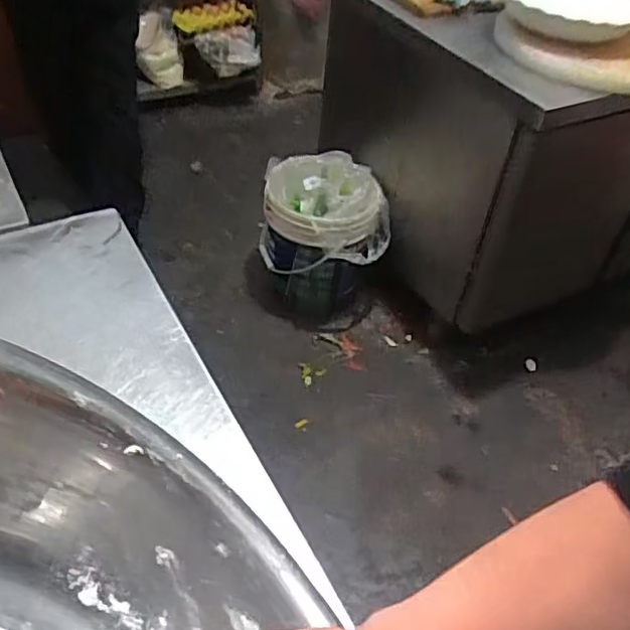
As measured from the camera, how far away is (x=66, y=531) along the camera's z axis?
0.415 meters

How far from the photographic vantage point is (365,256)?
5.211 feet

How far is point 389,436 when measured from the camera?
5.069 feet

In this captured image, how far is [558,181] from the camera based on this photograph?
133.3cm

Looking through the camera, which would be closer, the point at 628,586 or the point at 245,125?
the point at 628,586

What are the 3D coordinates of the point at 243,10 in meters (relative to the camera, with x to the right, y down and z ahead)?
(-0.274, -1.159, 2.363)

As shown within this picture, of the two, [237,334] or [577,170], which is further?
[237,334]

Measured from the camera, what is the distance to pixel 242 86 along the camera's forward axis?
102.62 inches

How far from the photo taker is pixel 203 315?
1.741 meters

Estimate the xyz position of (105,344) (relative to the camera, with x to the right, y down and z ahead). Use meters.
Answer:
(-0.203, 0.029, 0.600)

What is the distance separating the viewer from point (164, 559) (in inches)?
16.87

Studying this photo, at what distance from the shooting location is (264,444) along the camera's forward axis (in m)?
1.475

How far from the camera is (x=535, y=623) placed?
29.1 centimetres

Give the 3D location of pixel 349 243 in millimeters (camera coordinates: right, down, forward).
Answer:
(87, -181, 1563)

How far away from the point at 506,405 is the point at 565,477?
234mm

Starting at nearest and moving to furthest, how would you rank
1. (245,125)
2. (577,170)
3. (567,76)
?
(567,76), (577,170), (245,125)

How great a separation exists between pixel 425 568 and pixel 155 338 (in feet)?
3.036

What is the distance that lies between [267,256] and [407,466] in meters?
0.672

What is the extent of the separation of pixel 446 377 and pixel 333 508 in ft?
1.728

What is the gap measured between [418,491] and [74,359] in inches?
40.72

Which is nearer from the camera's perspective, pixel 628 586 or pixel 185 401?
pixel 628 586

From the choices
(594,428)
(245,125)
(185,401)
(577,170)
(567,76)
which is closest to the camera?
(185,401)

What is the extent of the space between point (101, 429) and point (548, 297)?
1473 millimetres
